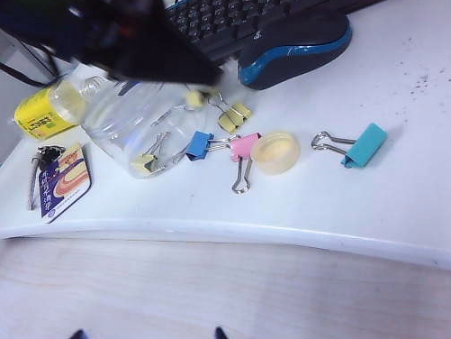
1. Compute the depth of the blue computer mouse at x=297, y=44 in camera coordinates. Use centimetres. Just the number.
32.1
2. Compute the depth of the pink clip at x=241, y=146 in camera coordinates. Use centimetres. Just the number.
31.3
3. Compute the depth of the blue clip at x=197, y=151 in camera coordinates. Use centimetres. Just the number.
34.7
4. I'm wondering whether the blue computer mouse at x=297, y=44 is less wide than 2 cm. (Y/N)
N.
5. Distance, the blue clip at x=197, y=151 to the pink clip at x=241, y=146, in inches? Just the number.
1.9
